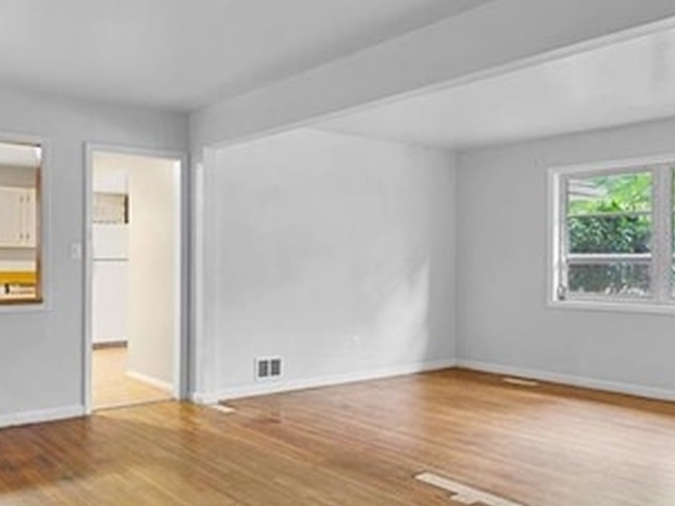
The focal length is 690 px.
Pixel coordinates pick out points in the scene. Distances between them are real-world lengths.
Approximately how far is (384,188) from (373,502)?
423 centimetres

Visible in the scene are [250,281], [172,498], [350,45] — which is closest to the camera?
[172,498]

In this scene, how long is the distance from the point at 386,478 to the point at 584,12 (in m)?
2.50

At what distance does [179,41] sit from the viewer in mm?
3835

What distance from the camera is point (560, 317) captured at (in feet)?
23.3

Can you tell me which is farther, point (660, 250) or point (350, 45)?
point (660, 250)

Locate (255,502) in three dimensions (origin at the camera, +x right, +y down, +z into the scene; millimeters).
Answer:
(-421, 1249, 3368)

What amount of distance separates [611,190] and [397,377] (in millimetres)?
2729

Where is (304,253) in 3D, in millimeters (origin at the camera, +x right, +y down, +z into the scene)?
(-337, 4, 6414)

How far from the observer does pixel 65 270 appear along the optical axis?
16.1 feet

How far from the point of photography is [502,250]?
7.64 m

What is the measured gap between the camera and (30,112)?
4.73 meters

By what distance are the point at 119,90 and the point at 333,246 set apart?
2640 mm

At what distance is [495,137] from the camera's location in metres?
7.17

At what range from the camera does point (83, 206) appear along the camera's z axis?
4.97 meters

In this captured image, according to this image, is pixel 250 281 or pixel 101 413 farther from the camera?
pixel 250 281

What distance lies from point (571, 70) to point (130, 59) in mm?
2809

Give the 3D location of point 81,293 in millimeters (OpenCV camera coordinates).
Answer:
(-1938, 302, 4969)

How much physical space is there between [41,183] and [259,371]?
2.48m

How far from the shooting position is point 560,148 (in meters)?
7.17

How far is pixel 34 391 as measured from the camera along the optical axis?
4.75 m

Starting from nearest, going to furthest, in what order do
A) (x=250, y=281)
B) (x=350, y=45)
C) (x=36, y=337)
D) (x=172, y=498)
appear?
1. (x=172, y=498)
2. (x=350, y=45)
3. (x=36, y=337)
4. (x=250, y=281)

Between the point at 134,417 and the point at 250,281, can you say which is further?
the point at 250,281
